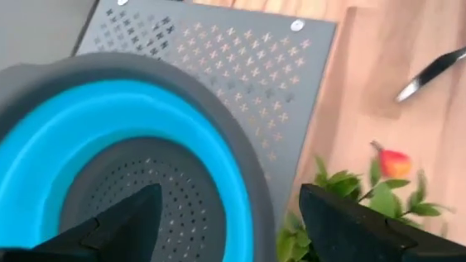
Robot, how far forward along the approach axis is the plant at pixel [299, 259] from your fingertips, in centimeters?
8 centimeters.
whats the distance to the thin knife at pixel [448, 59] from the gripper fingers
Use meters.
0.37 meters.
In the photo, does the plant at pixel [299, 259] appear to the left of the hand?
No.
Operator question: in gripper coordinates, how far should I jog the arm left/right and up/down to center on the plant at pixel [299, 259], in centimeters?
Right by 6 centimeters; down by 10 centimeters.
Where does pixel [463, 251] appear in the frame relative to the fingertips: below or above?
Below.
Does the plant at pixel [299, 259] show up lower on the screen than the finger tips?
Yes.
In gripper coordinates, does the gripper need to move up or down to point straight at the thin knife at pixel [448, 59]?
Up.
